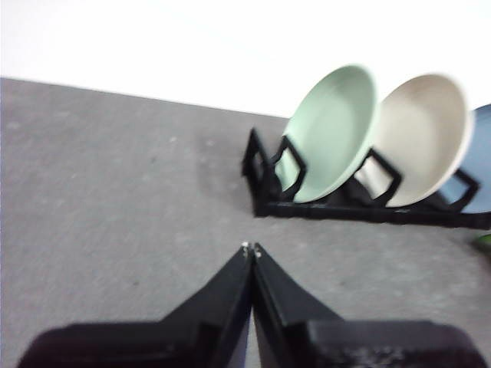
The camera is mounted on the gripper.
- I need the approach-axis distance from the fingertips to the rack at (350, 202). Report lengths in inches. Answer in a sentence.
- Ignoring sideways offset, the rack at (350, 202) is ahead of the fingertips along the approach axis by 15.0 inches.
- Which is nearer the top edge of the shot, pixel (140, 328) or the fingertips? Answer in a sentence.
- The fingertips are nearer the top of the shot than pixel (140, 328).
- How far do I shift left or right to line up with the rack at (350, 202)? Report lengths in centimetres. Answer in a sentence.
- To line the gripper up with the rack at (350, 202), it needs to move 15.3 centimetres right.
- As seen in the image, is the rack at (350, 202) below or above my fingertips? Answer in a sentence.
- In the image, the rack at (350, 202) is above the fingertips.
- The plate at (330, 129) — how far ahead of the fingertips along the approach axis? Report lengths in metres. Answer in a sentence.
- The plate at (330, 129) lies ahead of the gripper tips, along the gripper axis, by 0.390 metres.
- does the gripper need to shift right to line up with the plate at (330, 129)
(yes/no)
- Yes
